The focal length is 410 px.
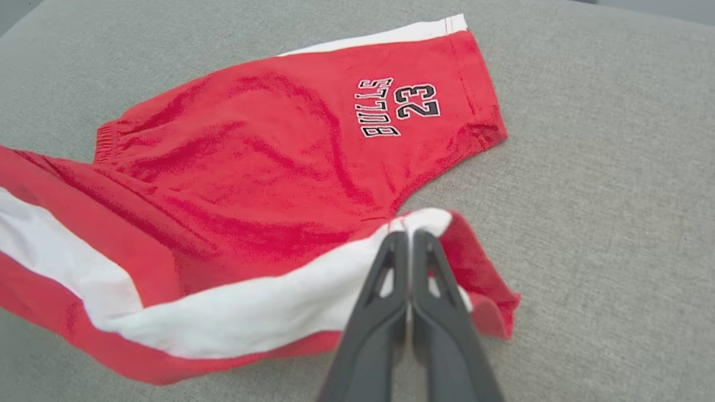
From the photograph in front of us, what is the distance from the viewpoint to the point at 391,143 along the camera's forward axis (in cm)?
29.0

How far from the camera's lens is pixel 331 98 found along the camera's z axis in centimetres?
31.8

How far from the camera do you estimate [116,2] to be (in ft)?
1.721

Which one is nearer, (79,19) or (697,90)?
(697,90)

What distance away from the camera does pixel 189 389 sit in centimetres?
25.4

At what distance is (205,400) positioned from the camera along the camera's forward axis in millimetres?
247

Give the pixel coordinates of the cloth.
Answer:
(409, 229)

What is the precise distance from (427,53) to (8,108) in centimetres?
41.2

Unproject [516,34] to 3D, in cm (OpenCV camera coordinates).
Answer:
(13.3, -14.1, 33.9)

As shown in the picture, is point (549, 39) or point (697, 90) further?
point (549, 39)

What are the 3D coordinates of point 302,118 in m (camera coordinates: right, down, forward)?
(-0.040, -0.061, 0.317)

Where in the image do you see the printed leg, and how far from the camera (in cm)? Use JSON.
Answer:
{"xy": [383, 107], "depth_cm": 31.0}

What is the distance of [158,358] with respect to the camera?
0.178 metres

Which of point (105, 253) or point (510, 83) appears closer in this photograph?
point (105, 253)

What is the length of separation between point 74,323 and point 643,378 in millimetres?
269

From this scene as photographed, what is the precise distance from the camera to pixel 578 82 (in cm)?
29.3

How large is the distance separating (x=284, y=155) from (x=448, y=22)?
18.3 centimetres

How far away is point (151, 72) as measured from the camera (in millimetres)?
416

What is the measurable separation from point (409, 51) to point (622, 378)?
0.908 feet
